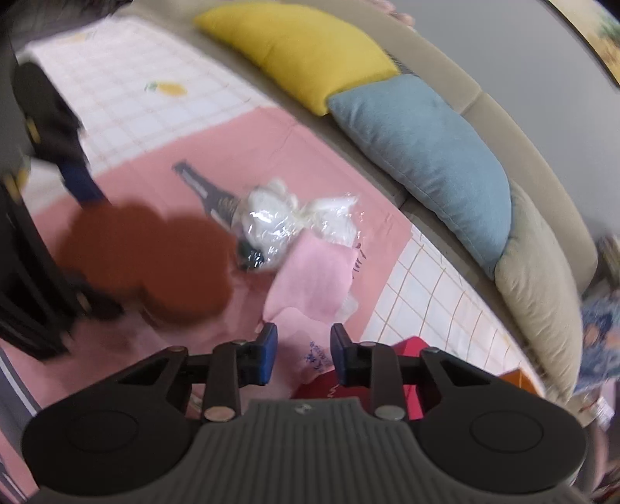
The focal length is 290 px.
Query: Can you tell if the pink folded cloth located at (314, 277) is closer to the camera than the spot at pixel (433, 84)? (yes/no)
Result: yes
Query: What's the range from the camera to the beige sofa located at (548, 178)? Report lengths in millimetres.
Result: 817
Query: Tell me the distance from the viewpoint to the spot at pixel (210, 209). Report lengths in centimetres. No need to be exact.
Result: 26
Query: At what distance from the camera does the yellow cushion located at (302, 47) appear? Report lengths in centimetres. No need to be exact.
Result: 42
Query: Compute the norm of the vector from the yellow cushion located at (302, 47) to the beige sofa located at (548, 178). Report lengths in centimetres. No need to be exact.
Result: 104
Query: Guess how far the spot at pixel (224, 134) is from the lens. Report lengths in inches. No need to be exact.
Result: 13
